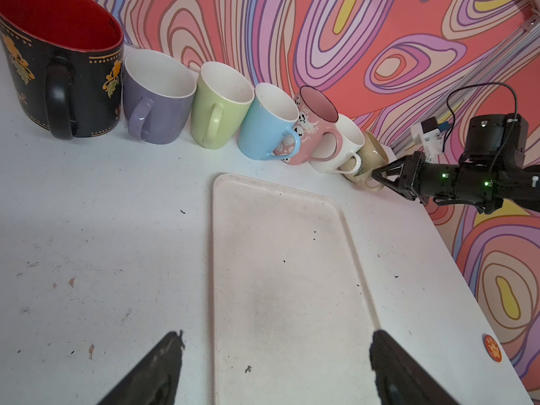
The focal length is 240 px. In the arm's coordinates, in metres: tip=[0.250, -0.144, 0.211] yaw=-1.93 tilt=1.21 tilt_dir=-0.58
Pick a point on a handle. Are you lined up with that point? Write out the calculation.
Handle: pixel (140, 112)
Going straight down, the gripper lands at: (166, 392)
Error right in the image ~ -0.109 m
Error up in the image ~ 0.243 m
Image right, in the arm's axes = (cos(yaw), sin(yaw)) = (cos(-1.93), sin(-1.93)) = (-0.352, -0.936)
Image up, in the arm's axes = (-sin(yaw), cos(yaw)) = (0.936, -0.352)
Move = error right * image right + error up * image up = -0.109 * (-0.352, -0.936) + 0.243 * (0.936, -0.352) = (0.266, 0.016) m
Target = tip + move = (0.250, -0.144) + (0.266, 0.016) = (0.516, -0.128) m
Distance to move = sqrt(0.266**2 + 0.016**2) = 0.266 m
Lined up (within 0.02 m)? 0.266 >= 0.02, so no
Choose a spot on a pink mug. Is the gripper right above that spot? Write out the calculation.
Pink mug: pixel (319, 115)
Going straight down, the gripper lands at: (166, 392)
Error right in the image ~ 0.141 m
Error up in the image ~ 0.380 m
Image right, in the arm's axes = (cos(yaw), sin(yaw)) = (cos(-1.93), sin(-1.93)) = (-0.352, -0.936)
Image up, in the arm's axes = (-sin(yaw), cos(yaw)) = (0.936, -0.352)
Move = error right * image right + error up * image up = 0.141 * (-0.352, -0.936) + 0.380 * (0.936, -0.352) = (0.306, -0.266) m
Target = tip + move = (0.250, -0.144) + (0.306, -0.266) = (0.556, -0.410) m
Distance to move = sqrt(0.306**2 + (-0.266)**2) = 0.405 m
Lined up (within 0.02 m)? 0.405 >= 0.02, so no
